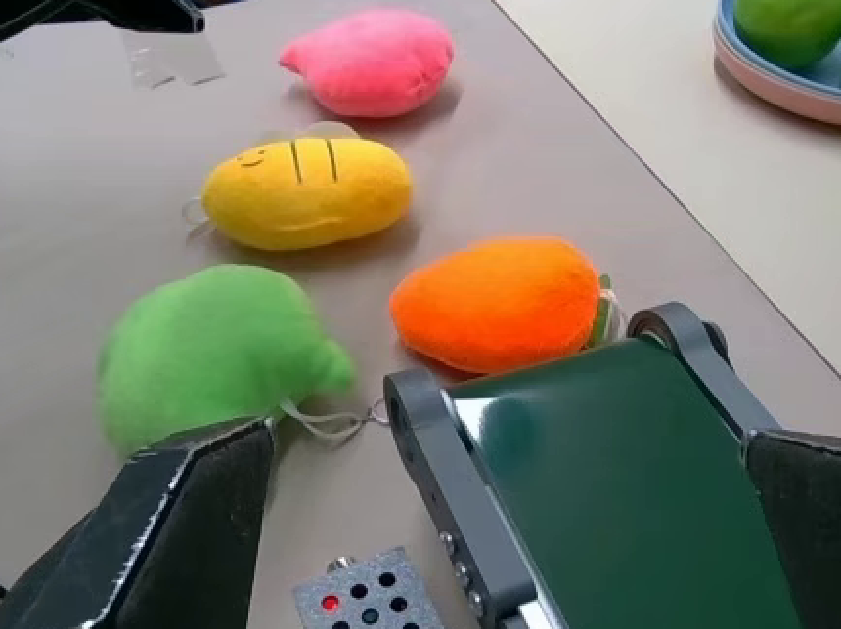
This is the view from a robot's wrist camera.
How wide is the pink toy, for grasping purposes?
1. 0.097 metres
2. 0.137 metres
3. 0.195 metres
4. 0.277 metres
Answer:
1. 0.097 metres
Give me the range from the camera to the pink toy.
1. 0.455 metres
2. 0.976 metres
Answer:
1. 0.455 metres
